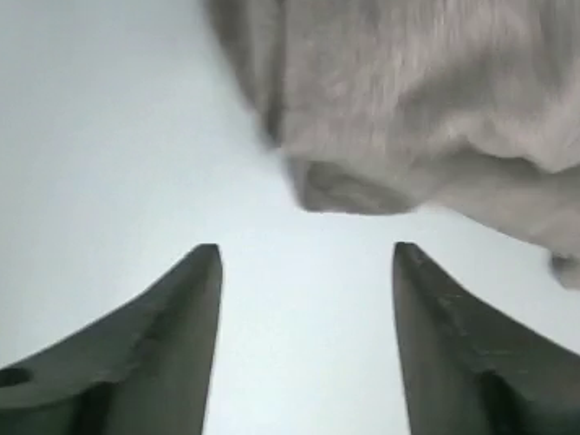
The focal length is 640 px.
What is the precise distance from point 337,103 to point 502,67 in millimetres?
65

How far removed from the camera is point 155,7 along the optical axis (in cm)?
23.8

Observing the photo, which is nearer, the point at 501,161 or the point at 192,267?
the point at 192,267

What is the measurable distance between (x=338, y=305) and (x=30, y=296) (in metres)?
0.138

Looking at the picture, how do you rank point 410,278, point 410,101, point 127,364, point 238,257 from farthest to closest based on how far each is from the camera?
1. point 238,257
2. point 410,101
3. point 410,278
4. point 127,364

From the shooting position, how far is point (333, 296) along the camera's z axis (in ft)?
0.989

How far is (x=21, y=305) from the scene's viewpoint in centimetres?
28.2

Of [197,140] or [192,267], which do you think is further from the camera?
[197,140]

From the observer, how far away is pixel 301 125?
24.1 centimetres

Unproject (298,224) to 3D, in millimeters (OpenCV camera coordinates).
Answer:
(4, 3, 283)

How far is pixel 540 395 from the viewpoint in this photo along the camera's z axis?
0.212 feet

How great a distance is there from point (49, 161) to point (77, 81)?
0.035 metres

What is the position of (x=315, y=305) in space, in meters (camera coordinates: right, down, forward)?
(0.013, 0.042, 0.302)

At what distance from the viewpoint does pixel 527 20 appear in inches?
9.23

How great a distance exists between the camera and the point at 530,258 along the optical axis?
308mm

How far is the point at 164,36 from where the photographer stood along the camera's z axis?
243 millimetres

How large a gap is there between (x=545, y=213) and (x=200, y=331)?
0.618 feet

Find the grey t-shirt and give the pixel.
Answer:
(551,99)
